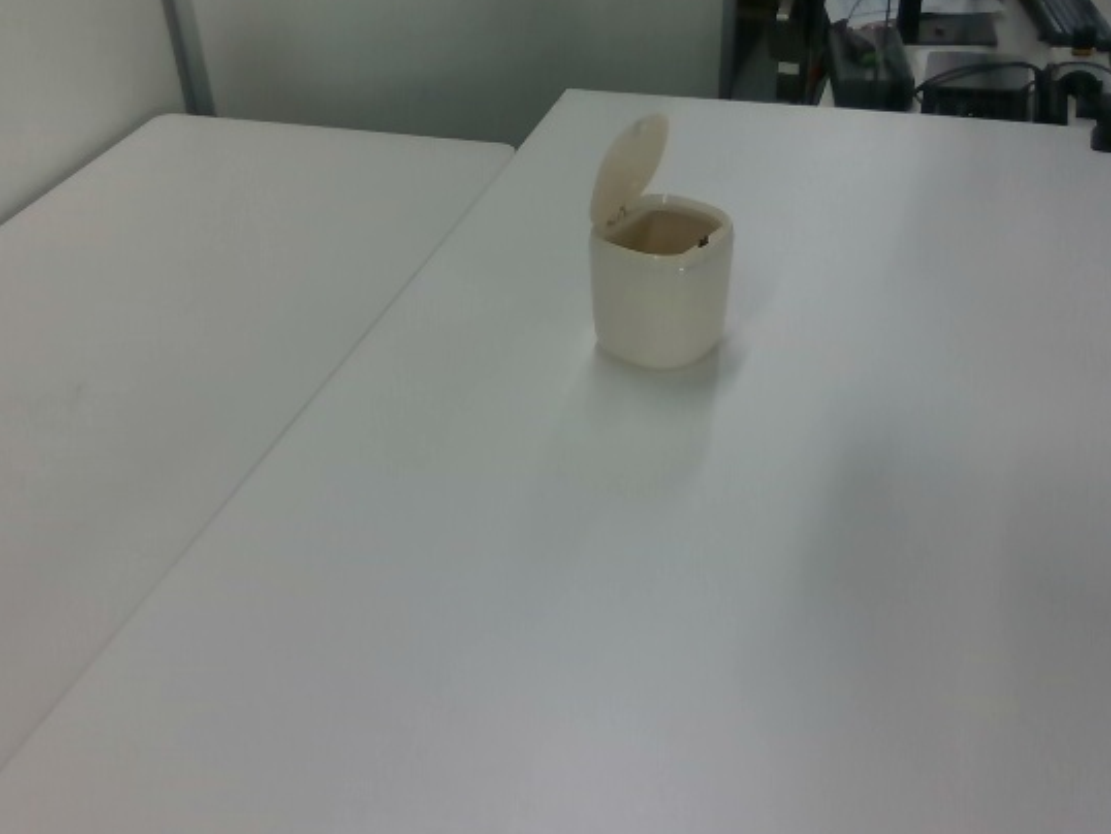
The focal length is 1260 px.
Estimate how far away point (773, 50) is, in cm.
98.8
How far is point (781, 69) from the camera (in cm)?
102.1
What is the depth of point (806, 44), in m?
1.000
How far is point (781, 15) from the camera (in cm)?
95.1
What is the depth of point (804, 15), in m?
0.978
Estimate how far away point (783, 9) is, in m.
0.952
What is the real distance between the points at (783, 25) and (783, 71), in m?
0.073
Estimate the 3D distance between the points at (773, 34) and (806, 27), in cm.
4.3
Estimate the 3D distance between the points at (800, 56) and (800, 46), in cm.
1.4
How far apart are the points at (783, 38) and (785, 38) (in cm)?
0.2
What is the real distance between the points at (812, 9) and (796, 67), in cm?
5.0
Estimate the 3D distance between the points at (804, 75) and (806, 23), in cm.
4.4
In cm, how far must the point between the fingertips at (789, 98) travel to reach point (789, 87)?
1.9
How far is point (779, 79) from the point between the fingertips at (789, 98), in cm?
2.2
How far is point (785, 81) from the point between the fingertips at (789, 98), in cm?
2.5
